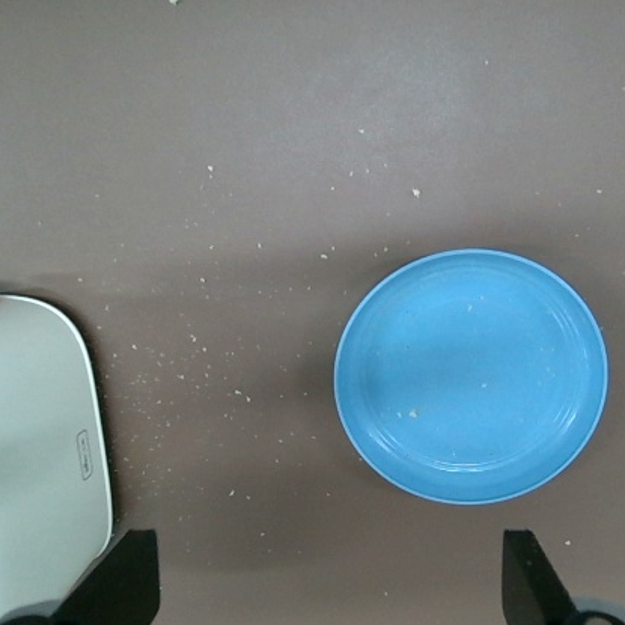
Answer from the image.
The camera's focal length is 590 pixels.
**lateral offset of the blue plate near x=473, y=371 from the gripper fingers?**
8.8 centimetres right

**Project the fingertip-to-blue plate vector onto the approach axis: how long is it?**
27.9 centimetres

